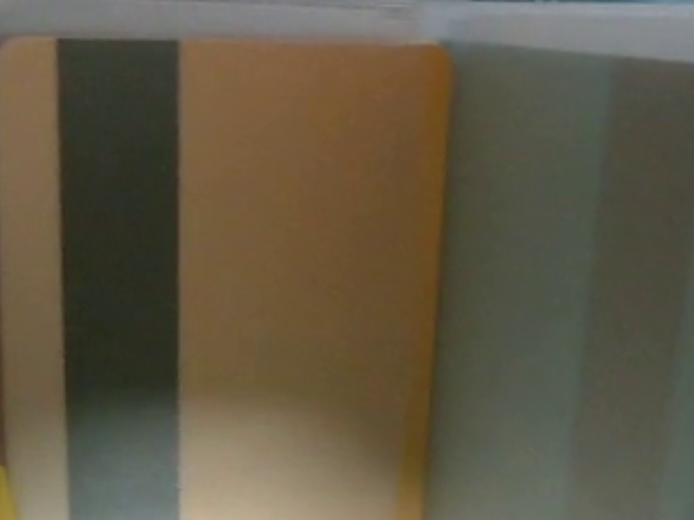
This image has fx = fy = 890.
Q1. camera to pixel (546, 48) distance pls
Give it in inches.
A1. It's 3.6 inches away.

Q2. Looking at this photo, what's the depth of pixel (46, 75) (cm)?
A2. The camera is 8.5 centimeters from pixel (46, 75).

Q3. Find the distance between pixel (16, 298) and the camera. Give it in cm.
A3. It's 8.9 centimeters away.

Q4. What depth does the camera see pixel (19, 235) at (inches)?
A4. Roughly 3.4 inches from the viewpoint.

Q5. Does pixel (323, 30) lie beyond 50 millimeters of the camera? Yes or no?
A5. yes

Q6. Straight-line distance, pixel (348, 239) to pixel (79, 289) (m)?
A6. roughly 0.032 meters

